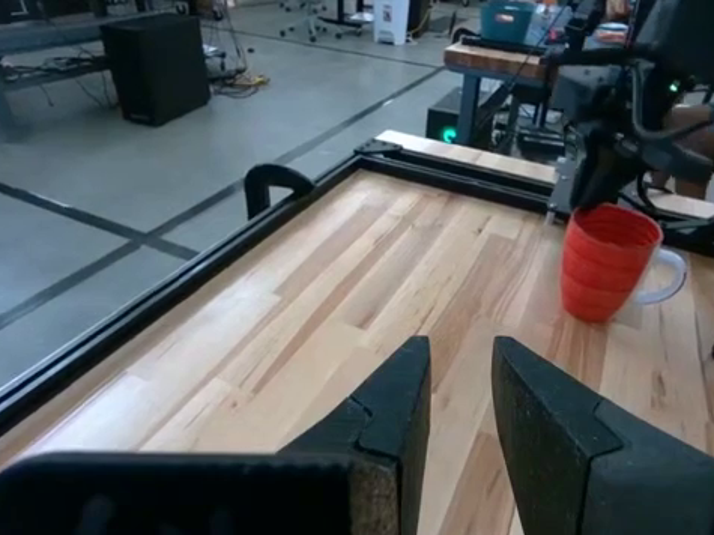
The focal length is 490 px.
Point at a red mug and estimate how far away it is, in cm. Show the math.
Position in the image: (618, 224)
Opposite edges: (561, 277), (660, 241)
Size in pixels = √((660 - 561)² + (277 - 241)²) = 105 px
Real size ≈ 9.8 cm
Distance = focal length · real size / size in pixels = 490 · 9.8 / 105 = 45.7 cm
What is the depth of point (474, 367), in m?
0.45
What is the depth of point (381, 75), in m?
4.56
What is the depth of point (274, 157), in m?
2.88
